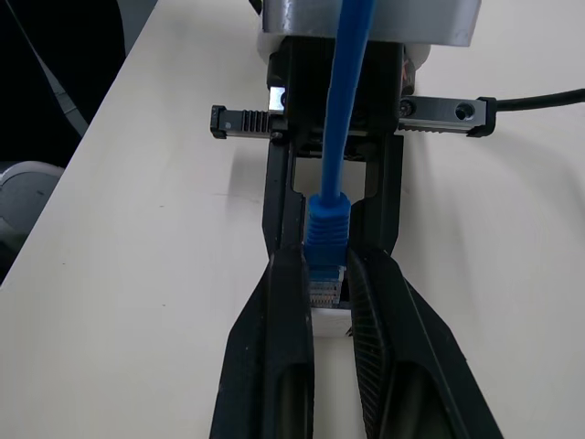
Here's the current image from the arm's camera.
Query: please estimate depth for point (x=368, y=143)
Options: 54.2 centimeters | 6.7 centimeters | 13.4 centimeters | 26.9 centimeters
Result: 13.4 centimeters
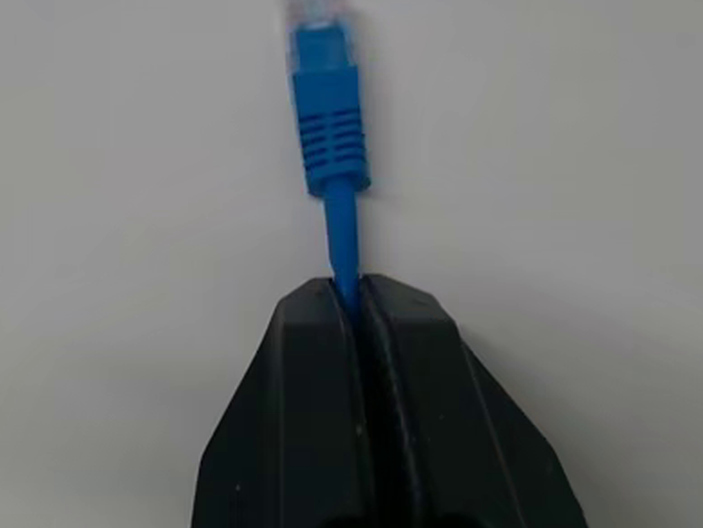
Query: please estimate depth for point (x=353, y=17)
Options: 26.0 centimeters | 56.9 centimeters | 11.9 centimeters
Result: 11.9 centimeters
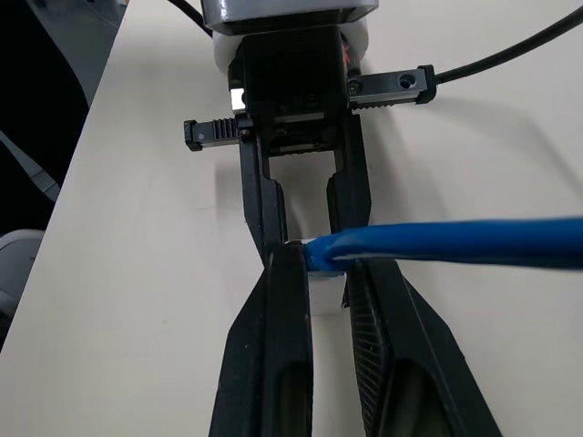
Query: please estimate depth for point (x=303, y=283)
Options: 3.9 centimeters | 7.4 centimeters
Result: 7.4 centimeters
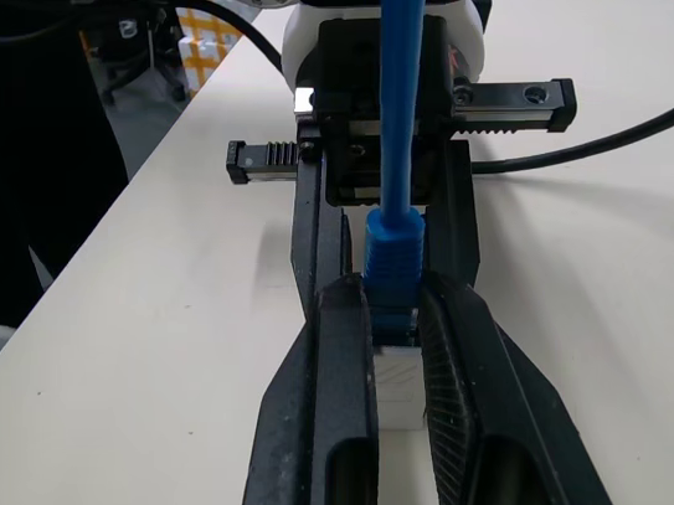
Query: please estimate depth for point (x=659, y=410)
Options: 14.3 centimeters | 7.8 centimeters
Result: 14.3 centimeters
